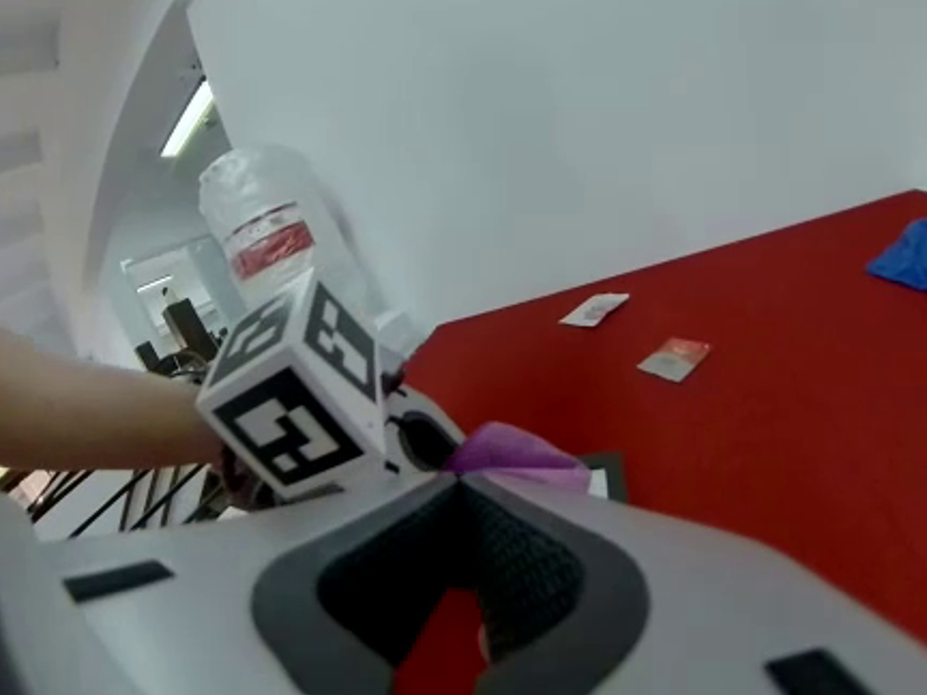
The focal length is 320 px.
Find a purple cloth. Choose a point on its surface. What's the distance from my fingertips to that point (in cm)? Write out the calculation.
Where the fingertips would meet: pixel (432, 467), depth ≈ 10.7 cm
Purple cloth: pixel (496, 445), depth ≈ 22.1 cm
Forward = object depth − fingertip depth = 22.1 − 10.7 = 11.4 cm
Right of the fingertips ≈ 3.9 cm
Down from the fingertips ≈ 4.0 cm
Distance = √(forward² + right² + down²) = √(11.4² + 3.9² + 4.0²) = 12.7 cm
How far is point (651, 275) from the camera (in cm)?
54.9
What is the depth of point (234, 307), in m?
3.670
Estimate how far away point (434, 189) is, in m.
0.685
